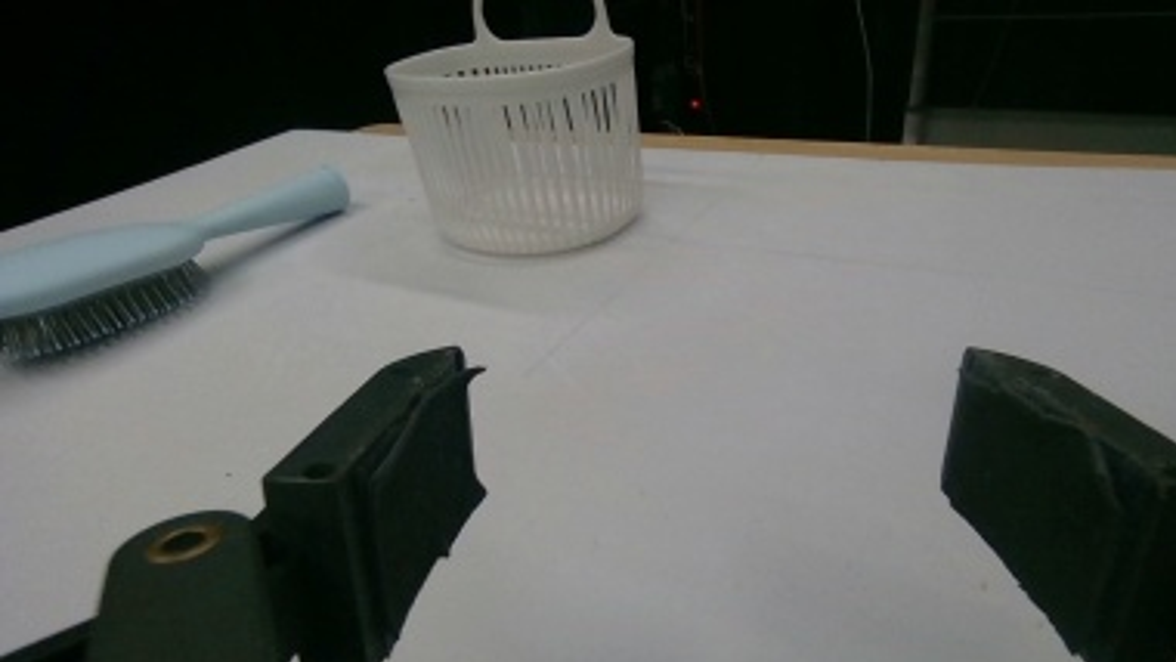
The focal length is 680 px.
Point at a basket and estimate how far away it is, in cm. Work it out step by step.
Position in the image: (515, 146)
Edge pixels: (405, 136), (636, 118)
Size in the image = √((636 - 405)² + (136 - 118)²) = 232 px
Physical size ≈ 12.1 cm
Distance from the camera = focal length · physical size / size in the image = 680 · 12.1 / 232 = 35.5 cm
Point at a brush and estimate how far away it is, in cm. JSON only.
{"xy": [137, 261], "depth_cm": 32.6}
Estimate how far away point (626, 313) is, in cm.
30.1
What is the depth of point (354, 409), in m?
0.08
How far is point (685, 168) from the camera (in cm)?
46.0
